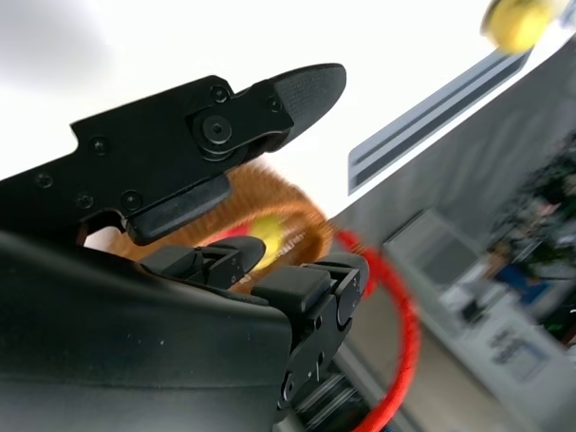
Q1. Any idea how far the spot at pixel (111,97) is from the spot at pixel (493,308)?
Options: 650 cm | 380 cm | 222 cm
A1. 380 cm

Q2. How far off is the spot at pixel (298,0) from the spot at pixel (88,103)?
Options: 9 cm | 16 cm
A2. 16 cm

Q3. How far back from the lens is the spot at pixel (493,308)?
Options: 81 cm | 40 cm | 334 cm | 164 cm
A3. 334 cm

Q4. which of the spot at pixel (88,103) and the spot at pixel (174,106) does the camera see from farther away
Options: the spot at pixel (88,103) | the spot at pixel (174,106)
A4. the spot at pixel (88,103)

Q5. Compare the depth of the spot at pixel (298,0) and the spot at pixel (111,38); which is closer to the camera?
Options: the spot at pixel (111,38) | the spot at pixel (298,0)
A5. the spot at pixel (111,38)

